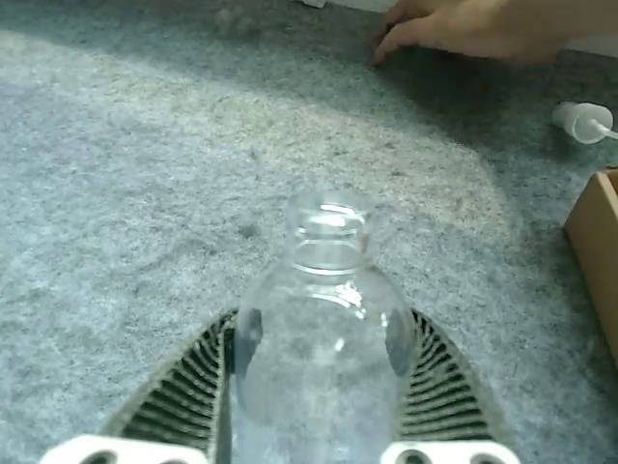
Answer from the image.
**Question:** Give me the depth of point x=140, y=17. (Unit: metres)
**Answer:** 0.402 meters

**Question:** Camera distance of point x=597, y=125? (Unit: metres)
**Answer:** 0.269 meters

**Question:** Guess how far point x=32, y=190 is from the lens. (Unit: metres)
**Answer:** 0.262 meters

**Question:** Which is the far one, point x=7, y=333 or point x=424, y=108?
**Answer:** point x=424, y=108

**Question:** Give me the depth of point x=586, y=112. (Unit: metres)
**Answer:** 0.272 meters

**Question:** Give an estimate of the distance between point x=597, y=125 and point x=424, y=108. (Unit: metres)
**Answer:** 0.110 meters

